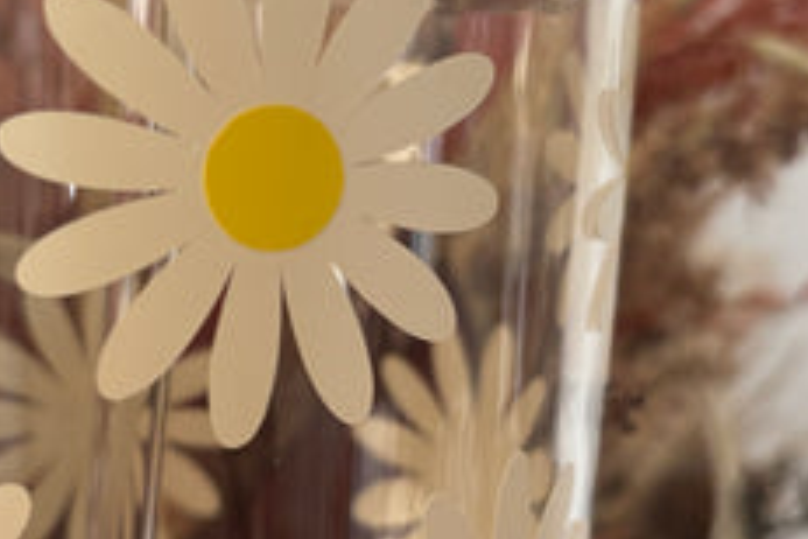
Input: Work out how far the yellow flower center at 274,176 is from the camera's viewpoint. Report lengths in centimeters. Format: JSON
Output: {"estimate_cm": 25.2}
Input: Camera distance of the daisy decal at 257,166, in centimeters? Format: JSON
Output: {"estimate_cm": 25.1}
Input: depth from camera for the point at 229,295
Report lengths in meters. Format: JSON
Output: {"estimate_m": 0.255}
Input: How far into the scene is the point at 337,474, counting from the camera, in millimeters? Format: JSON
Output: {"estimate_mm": 283}
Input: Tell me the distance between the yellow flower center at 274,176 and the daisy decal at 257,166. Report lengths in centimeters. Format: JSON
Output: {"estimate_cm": 0.2}
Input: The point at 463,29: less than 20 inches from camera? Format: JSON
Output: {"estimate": true}
